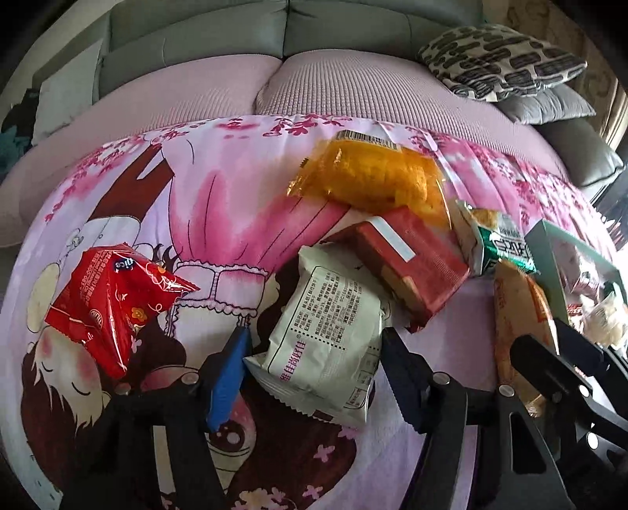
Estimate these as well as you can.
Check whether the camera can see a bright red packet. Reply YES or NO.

YES

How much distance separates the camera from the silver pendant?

Not visible

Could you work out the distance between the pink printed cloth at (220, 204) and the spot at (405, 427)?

0.181m

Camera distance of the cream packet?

0.106m

